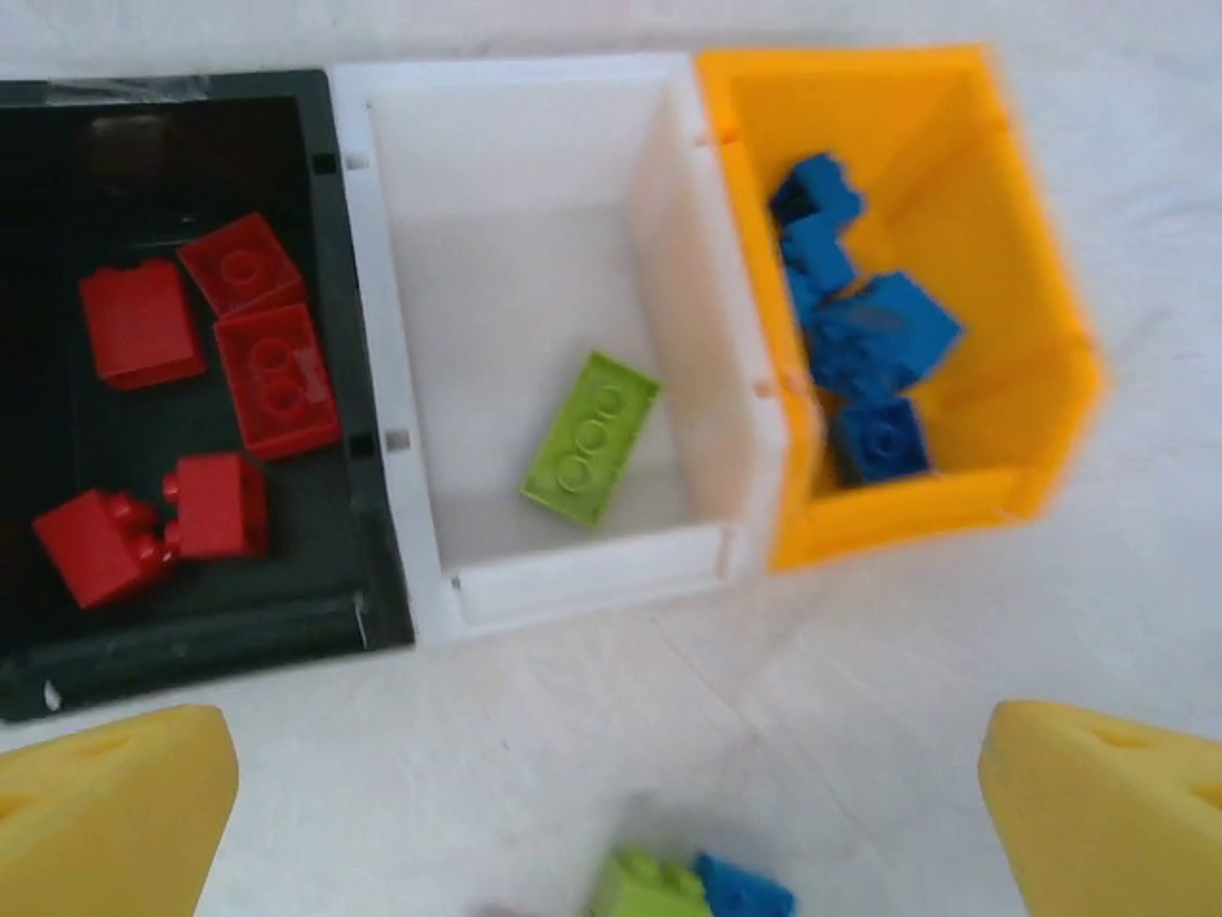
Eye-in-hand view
From the image, estimate how long the lime green lego near [596, 428] really is. Answer in centimetres. Roughly is fine.
=> 6
To pick up the red square near [138, 316], how wide is it across in centimetres? Roughly is fine.
=> 3
The red square near [138, 316] — depth in centimetres? Roughly is fine.
=> 26
From this photo, how wide is the lime green lego near [596, 428] in centimetres? Roughly is fine.
=> 3
What's the distance to the blue block near [875, 438] from the camera position in centimetres? Roughly is fine.
=> 30
